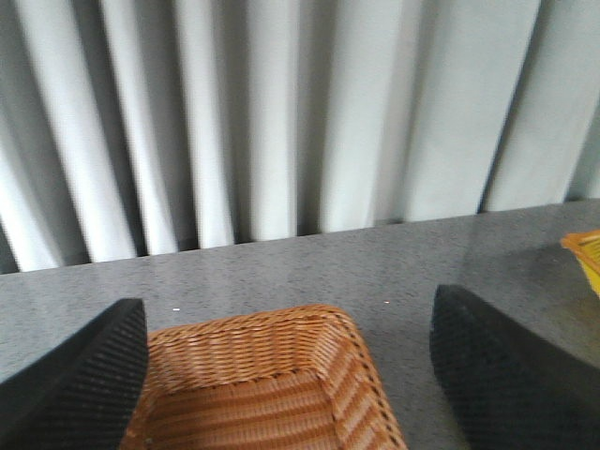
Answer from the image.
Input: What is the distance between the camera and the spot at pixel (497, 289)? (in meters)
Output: 0.607 meters.
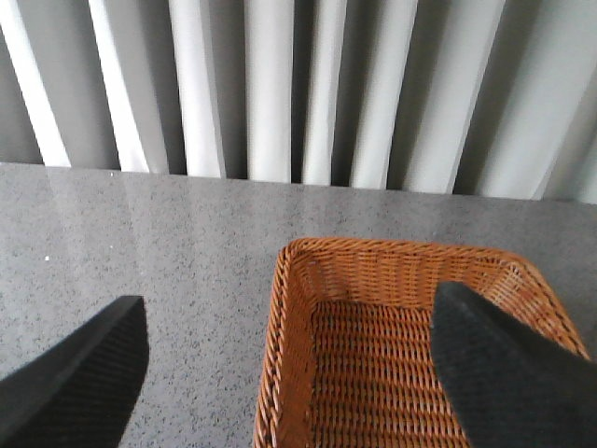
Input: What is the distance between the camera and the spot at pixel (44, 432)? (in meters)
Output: 0.065 meters.
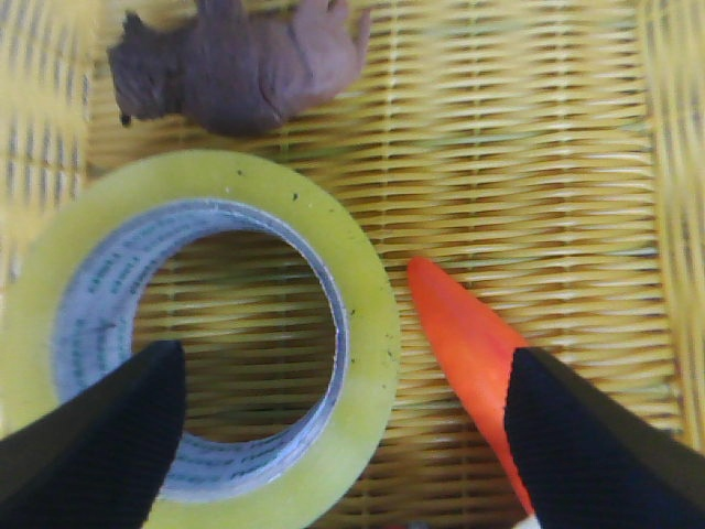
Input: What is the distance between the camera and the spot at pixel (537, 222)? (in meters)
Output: 0.199 meters.
